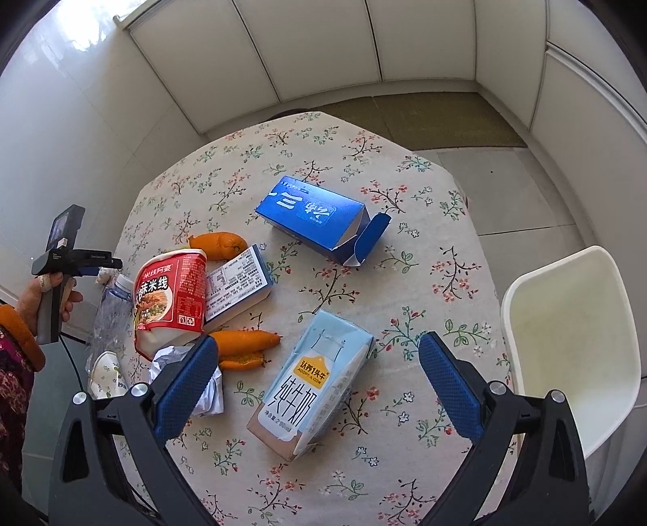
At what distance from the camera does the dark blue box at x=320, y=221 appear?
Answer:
About 22.4 centimetres
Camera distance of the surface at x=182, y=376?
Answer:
About 7.6 centimetres
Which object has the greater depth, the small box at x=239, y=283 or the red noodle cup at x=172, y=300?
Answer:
The small box
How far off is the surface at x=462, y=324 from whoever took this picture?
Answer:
About 18.5 centimetres
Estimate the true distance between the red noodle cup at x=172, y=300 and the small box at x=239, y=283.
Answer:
About 7.1 centimetres
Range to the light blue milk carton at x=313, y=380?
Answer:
About 17.2 centimetres
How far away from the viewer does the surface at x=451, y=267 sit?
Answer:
About 21.0 centimetres
